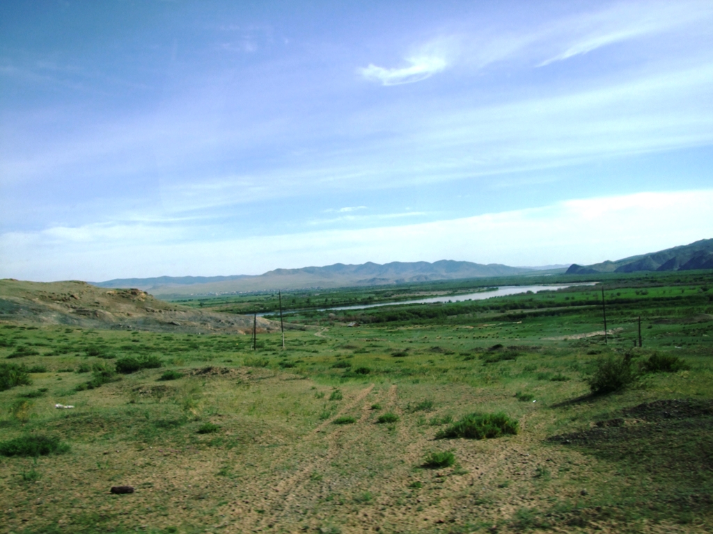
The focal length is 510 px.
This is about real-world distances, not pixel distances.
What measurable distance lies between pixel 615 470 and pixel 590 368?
17301mm

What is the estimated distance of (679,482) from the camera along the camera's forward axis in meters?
8.32

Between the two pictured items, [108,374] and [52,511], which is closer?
[52,511]

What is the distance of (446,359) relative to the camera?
3600 cm

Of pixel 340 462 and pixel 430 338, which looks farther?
pixel 430 338

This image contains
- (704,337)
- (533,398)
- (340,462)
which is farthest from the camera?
(704,337)

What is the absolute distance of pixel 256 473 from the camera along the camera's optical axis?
34.7 ft

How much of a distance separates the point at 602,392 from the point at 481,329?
5036 centimetres

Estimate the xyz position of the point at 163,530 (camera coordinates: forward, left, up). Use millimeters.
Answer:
(7516, 2858, -3923)

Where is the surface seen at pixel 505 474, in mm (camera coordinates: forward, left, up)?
(9828, -2900, -4035)

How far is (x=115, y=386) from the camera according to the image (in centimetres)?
2231

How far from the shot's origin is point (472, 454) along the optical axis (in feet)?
37.4

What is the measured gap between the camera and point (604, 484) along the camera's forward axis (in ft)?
28.6

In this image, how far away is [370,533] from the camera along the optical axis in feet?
24.0

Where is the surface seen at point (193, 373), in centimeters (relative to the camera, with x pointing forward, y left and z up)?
(2497, 802, -527)

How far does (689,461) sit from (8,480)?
41.8 ft

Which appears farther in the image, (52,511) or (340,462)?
(340,462)

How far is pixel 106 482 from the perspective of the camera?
389 inches

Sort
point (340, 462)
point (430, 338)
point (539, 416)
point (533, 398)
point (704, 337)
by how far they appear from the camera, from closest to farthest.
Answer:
point (340, 462) → point (539, 416) → point (533, 398) → point (704, 337) → point (430, 338)

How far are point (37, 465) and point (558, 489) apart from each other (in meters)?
10.5

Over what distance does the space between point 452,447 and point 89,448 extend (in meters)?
8.76

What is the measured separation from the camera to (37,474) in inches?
399

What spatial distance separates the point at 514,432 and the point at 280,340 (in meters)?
44.3
